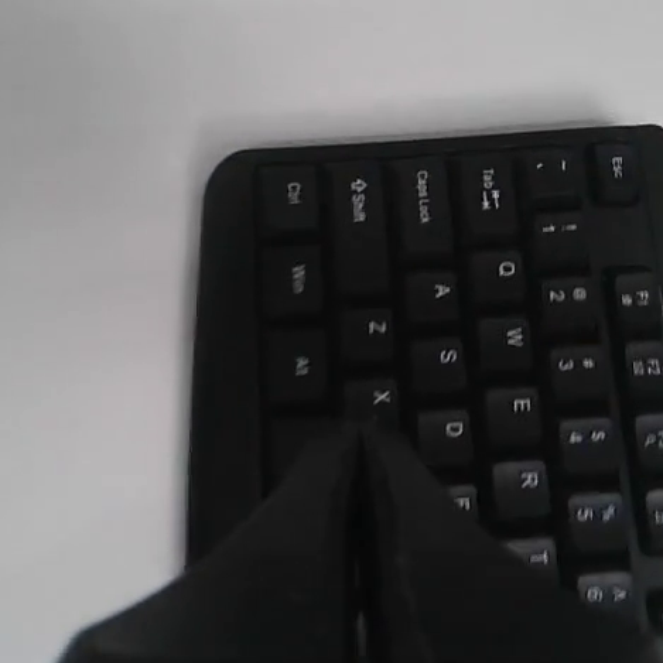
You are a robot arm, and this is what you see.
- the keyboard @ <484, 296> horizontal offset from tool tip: Right: 1.5 inches.
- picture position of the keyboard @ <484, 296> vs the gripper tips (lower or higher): Higher.
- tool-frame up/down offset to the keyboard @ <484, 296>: Up: 0.4 inches.
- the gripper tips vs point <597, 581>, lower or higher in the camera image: Higher.
